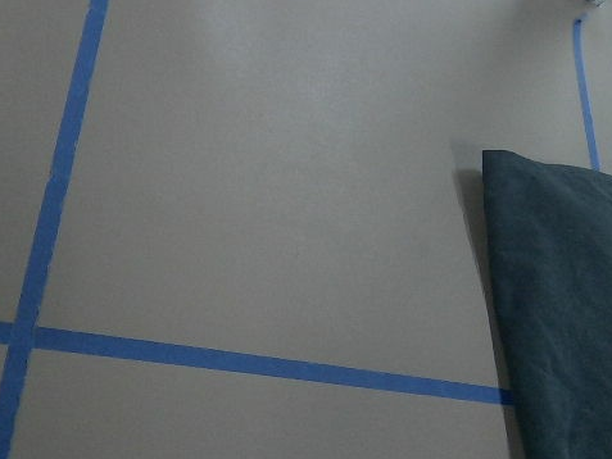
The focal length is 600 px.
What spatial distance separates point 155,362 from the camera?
29.0 centimetres

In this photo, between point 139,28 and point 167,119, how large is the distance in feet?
0.197

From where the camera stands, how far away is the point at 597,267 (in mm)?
436

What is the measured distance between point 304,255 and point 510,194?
171 millimetres

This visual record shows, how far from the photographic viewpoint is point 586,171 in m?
0.484

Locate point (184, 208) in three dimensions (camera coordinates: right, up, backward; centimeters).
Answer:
(-6.6, 1.2, -32.3)

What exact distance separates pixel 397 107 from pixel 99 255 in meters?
0.230

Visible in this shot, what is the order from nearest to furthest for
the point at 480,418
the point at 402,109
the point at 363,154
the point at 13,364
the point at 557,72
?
the point at 13,364, the point at 480,418, the point at 363,154, the point at 402,109, the point at 557,72

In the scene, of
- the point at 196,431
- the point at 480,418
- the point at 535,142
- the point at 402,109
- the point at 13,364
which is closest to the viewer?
the point at 13,364

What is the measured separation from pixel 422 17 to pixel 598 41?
205mm

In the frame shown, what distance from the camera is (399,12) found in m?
0.452

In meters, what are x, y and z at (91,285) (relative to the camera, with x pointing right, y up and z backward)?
(-0.105, -0.027, -0.288)

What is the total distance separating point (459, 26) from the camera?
47.8 centimetres

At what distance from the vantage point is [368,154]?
1.288 feet

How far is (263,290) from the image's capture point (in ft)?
1.076

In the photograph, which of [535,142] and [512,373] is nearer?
[512,373]

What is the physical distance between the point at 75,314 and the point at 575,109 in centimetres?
43.0

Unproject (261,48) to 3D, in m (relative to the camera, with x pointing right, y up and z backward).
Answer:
(-0.029, 0.117, -0.383)

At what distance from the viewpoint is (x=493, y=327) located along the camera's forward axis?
392mm

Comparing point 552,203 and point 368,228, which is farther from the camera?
point 552,203

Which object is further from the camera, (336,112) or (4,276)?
(336,112)

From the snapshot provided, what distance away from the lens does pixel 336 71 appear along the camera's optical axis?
40.5cm

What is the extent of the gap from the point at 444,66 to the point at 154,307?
0.289m
